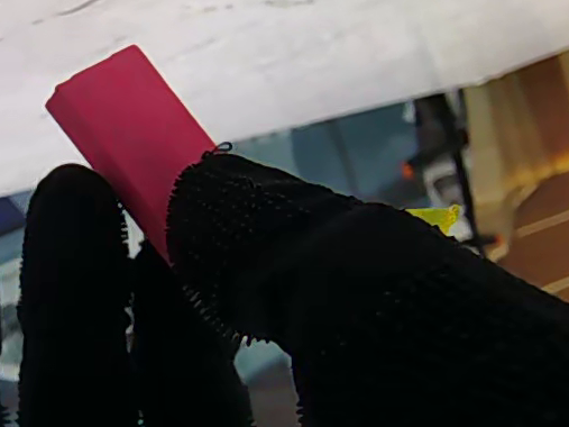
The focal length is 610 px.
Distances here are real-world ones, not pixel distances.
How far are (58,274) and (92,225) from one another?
0.011 m

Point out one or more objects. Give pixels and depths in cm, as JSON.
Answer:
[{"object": "pink domino", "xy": [131, 127], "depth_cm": 10.9}]

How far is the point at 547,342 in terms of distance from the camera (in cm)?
6.1

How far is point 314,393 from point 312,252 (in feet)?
0.058

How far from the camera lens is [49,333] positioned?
0.336 feet

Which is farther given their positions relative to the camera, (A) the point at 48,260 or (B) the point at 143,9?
(B) the point at 143,9

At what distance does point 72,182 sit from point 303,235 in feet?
0.163

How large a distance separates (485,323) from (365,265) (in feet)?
0.047

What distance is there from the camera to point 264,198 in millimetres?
88

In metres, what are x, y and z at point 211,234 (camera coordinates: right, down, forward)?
(-0.010, 0.003, 0.087)

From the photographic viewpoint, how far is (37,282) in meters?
0.105

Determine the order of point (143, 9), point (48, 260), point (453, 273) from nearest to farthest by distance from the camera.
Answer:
point (453, 273)
point (48, 260)
point (143, 9)

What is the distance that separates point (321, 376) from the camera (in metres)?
0.069

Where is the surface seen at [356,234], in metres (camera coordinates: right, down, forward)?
(0.008, 0.003, 0.079)

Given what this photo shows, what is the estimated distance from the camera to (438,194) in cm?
112.6

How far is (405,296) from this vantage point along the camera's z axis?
6.9 cm

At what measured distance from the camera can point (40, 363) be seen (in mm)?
102
